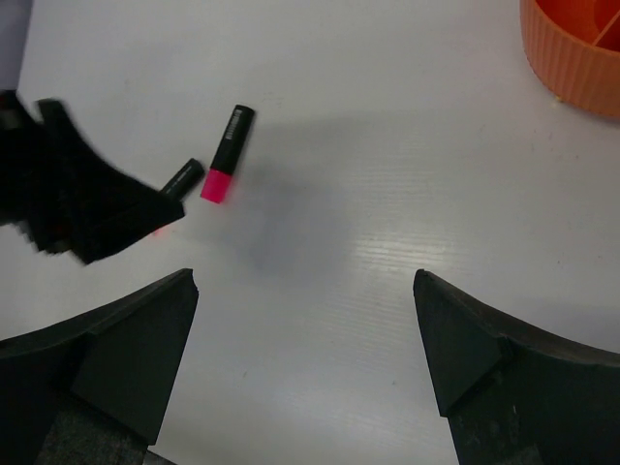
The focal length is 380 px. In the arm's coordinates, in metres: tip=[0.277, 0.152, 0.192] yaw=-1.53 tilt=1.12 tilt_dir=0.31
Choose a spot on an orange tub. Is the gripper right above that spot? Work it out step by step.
Orange tub: at (572, 58)
Where the gripper would land: (419, 289)
Offset right in the picture ≈ 0.107 m
Offset up in the picture ≈ 0.120 m
Picture right, in the arm's axes = (cos(yaw), sin(yaw)) = (cos(-1.53), sin(-1.53)) = (0.041, -0.999)
Picture up, in the arm's axes = (-sin(yaw), cos(yaw)) = (0.999, 0.041)
Move = offset right × picture right + offset up × picture up = 0.107 × (0.041, -0.999) + 0.120 × (0.999, 0.041) = (0.124, -0.102) m
Target = tip + move = (0.277, 0.152) + (0.124, -0.102) = (0.401, 0.050) m
Distance to move = √(0.124² + (-0.102)²) = 0.161 m
Lined up (within 0.02 m)? 0.161 ≥ 0.02, so no
